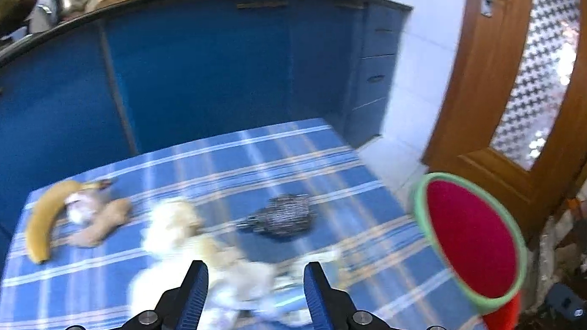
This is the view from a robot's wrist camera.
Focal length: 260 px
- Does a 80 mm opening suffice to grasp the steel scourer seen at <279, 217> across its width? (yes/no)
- Yes.
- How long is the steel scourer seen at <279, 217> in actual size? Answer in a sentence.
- Based on the photo, the length of the steel scourer seen at <279, 217> is estimated at 83 mm.
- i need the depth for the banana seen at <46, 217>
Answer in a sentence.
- The banana seen at <46, 217> has a depth from the camera of 272 mm.
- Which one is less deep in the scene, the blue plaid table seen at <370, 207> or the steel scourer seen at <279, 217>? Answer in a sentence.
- Of the blue plaid table seen at <370, 207> and the steel scourer seen at <279, 217>, the shallower in depth is the steel scourer.
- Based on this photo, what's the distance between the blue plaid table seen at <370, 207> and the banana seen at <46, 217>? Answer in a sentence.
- The estimated distance from the banana seen at <46, 217> to the blue plaid table seen at <370, 207> is 431 mm.
